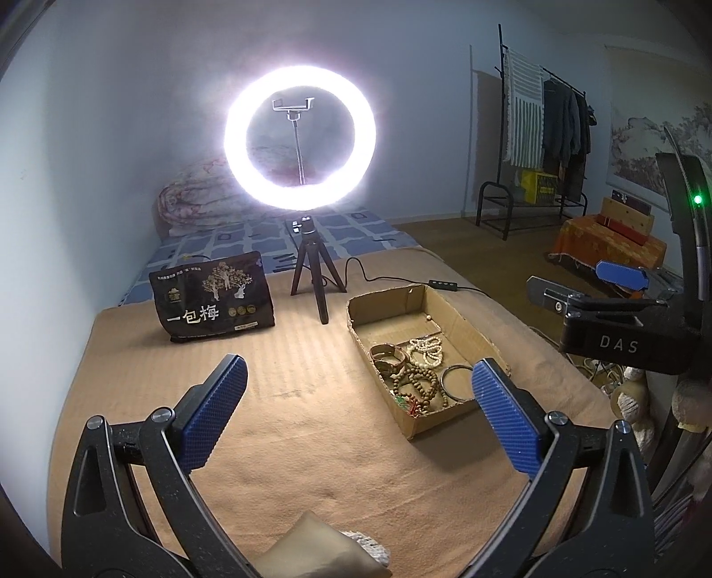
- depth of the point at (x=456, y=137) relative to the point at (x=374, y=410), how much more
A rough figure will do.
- approximately 1534 millimetres
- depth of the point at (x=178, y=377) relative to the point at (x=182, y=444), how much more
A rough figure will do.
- approximately 337 millimetres
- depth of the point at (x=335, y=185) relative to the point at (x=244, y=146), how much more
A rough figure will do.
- approximately 73 millimetres
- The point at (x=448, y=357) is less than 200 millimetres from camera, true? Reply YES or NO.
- NO
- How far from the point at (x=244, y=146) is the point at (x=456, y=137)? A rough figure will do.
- approximately 2016 millimetres
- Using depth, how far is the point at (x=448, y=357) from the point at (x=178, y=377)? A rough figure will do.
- approximately 475 millimetres
